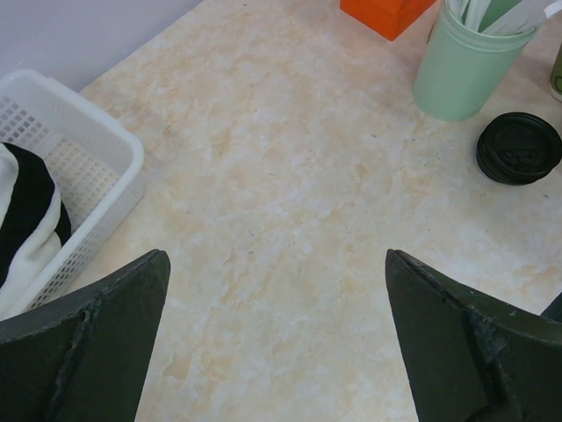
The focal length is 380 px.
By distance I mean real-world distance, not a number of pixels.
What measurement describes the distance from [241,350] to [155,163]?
29.9 cm

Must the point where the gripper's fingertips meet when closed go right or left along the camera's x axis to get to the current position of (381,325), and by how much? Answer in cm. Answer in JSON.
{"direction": "right", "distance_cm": 12.4}

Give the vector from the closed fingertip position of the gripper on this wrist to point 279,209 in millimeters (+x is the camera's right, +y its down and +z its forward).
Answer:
(0, -21, 375)

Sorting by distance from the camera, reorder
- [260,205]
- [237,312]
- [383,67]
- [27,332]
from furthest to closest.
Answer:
[383,67] → [260,205] → [237,312] → [27,332]

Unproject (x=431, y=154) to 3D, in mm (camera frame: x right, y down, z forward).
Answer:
(209, -79, 530)

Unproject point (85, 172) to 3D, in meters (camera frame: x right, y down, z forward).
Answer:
(-0.297, -0.058, 0.569)

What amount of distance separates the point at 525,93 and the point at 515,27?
0.18 metres

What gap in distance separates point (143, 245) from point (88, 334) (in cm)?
46.4

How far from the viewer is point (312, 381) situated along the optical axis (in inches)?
17.58

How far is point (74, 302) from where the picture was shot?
0.301 ft

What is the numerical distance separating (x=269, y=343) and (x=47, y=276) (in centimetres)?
26.4

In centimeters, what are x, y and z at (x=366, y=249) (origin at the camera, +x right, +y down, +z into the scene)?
(11.1, 5.0, 49.4)

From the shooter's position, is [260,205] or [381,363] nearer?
[381,363]

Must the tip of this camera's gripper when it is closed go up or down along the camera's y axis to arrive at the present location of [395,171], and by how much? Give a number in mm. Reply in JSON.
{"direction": "up", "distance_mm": 73}

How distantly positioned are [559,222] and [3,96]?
0.76m

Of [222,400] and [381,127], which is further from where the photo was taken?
[381,127]

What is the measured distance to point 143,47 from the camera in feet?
2.13

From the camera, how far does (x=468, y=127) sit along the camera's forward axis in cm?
53.9

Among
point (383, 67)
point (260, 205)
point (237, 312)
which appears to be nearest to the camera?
point (237, 312)

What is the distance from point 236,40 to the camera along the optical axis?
634mm

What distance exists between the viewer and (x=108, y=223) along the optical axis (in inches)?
19.45

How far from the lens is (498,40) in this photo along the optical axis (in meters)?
0.41

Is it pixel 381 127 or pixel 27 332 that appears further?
pixel 381 127

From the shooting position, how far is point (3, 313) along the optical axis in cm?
39.3

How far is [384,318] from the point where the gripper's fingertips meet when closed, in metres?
0.36

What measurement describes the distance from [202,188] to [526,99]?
483 millimetres

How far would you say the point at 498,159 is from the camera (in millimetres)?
483
